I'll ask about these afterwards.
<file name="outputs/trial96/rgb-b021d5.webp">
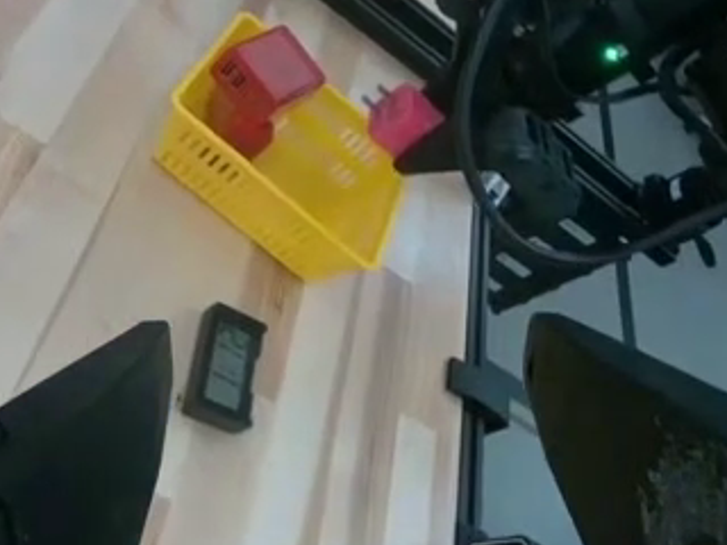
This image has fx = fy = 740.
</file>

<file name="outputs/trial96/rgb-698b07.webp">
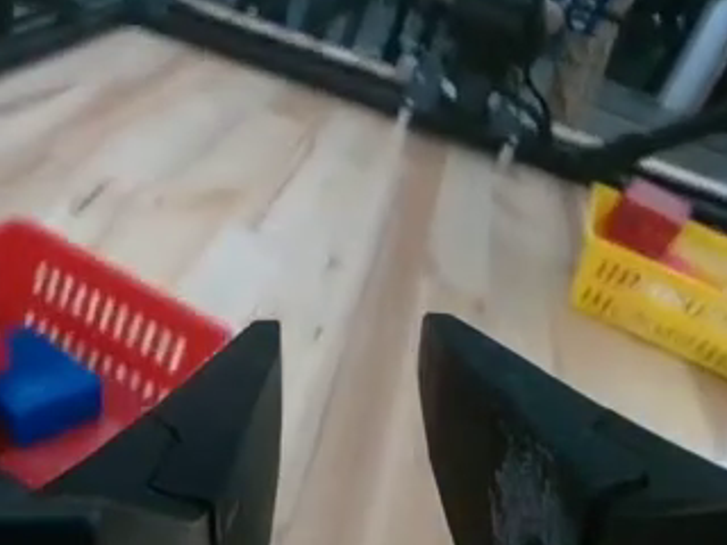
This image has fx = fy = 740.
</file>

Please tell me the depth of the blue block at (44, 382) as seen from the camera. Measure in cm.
27.3 cm

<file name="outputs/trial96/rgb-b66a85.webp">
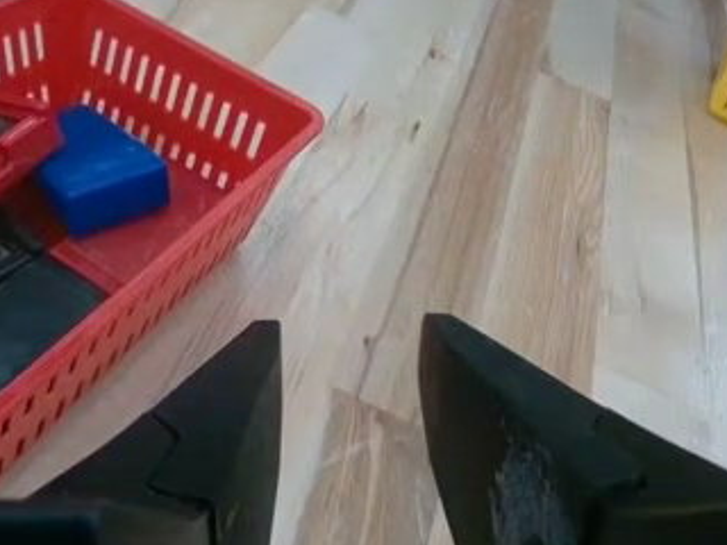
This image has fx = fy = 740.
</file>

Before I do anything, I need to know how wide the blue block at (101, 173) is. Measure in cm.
3.6 cm

